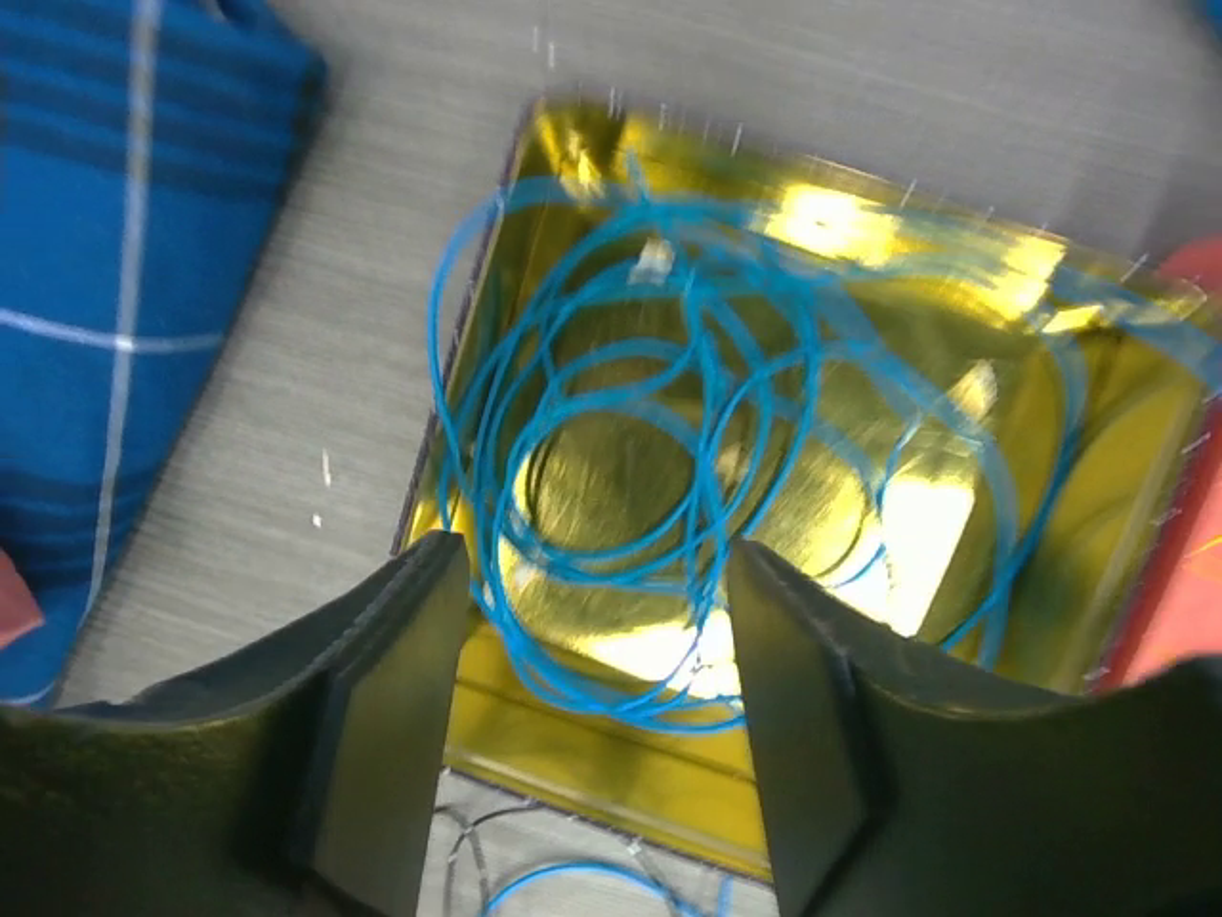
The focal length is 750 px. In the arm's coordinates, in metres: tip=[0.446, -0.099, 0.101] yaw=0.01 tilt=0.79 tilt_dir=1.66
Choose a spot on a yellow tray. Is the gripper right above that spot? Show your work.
Yellow tray: at (673, 791)
Spot straight below the gripper: (618, 499)
Error right in the picture ≈ 0.016 m
Error up in the picture ≈ -0.080 m
Picture right, in the arm's axes = (cos(yaw), sin(yaw)) = (cos(0.01), sin(0.01)) = (1.000, 0.010)
Picture up, in the arm's axes = (-sin(yaw), cos(yaw)) = (-0.010, 1.000)
Move = error right · picture right + error up · picture up = 0.016 · (1.000, 0.010) + (-0.080) · (-0.010, 1.000) = (0.017, -0.080) m
Goal = tip + move = (0.446, -0.099) + (0.017, -0.080) = (0.463, -0.179) m
Length of the move = √(0.017² + (-0.080)²) = 0.082 m
Lined up (within 0.02 m)? 0.082 ≥ 0.02, so no
